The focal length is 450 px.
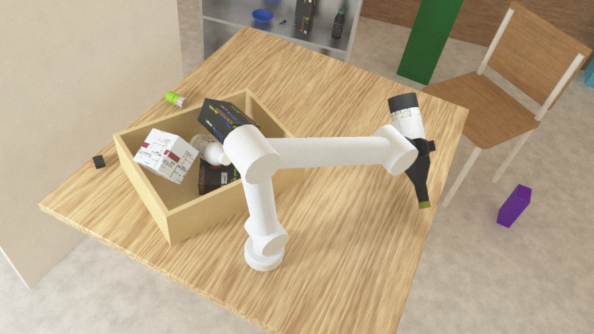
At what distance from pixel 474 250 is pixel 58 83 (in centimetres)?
188.1

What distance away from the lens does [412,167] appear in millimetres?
1148

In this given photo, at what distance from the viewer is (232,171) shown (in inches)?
46.77

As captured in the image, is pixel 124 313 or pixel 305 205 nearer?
pixel 305 205

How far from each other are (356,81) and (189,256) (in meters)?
0.88

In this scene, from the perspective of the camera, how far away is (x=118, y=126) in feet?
6.02

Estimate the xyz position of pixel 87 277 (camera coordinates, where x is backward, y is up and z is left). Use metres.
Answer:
(-1.807, -0.447, 0.850)

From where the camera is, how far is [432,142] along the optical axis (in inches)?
41.81

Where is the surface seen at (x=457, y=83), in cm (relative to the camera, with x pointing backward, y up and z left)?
(-223.3, 42.0, -80.1)

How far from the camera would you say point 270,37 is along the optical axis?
172.6cm

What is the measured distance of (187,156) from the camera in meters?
1.07

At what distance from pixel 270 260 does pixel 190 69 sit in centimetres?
202.2

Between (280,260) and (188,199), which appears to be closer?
(280,260)

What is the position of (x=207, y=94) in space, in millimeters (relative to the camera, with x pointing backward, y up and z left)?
(-1458, 237, 291)

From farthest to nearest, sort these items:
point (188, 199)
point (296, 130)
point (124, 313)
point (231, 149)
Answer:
point (124, 313), point (296, 130), point (188, 199), point (231, 149)

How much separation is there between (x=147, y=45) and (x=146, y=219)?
94.8cm

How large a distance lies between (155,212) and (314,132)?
560mm

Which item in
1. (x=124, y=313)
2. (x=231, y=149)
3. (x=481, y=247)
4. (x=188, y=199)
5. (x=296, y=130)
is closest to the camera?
(x=231, y=149)

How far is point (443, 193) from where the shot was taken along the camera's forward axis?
2.35m

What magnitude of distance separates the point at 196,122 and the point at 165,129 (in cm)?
9.4

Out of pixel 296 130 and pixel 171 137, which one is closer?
pixel 171 137

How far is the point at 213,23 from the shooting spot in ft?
7.69

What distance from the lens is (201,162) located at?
3.930 feet
